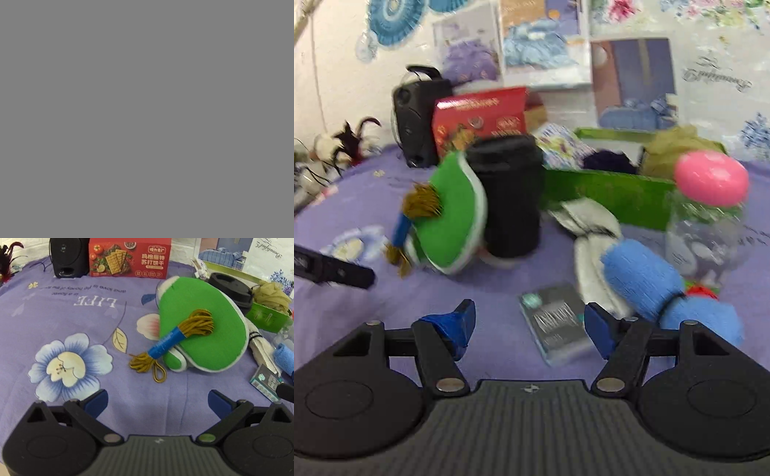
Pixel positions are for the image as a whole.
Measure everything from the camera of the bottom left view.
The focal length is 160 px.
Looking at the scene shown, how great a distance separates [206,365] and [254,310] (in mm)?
227

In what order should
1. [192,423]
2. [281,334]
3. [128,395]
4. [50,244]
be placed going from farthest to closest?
[50,244], [281,334], [128,395], [192,423]

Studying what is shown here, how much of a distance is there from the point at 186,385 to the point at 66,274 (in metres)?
0.475

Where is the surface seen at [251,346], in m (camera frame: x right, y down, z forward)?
(0.206, -0.020, 0.272)

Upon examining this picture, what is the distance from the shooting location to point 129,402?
0.657 feet

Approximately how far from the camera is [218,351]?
0.653 ft

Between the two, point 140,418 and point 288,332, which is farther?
point 288,332

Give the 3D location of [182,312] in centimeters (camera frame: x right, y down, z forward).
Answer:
(4.6, -5.9, 20.2)

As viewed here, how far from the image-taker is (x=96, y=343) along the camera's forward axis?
0.259 metres

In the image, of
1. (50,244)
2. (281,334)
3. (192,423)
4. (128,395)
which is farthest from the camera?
(50,244)

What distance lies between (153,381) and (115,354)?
7.4 cm

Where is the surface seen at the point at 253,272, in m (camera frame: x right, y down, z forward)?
(0.403, -0.328, 0.460)

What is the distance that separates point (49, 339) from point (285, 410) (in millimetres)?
324

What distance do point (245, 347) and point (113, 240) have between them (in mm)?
414

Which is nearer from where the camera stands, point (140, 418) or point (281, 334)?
point (140, 418)

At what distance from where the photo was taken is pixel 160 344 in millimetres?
201

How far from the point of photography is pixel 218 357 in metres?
0.201

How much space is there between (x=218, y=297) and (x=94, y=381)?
20.3 cm

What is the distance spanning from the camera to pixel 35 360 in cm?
22.2

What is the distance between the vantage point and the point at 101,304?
12.98 inches

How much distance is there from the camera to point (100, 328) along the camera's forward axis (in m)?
0.282

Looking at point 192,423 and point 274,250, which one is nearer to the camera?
point 192,423

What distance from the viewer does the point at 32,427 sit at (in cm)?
5.9
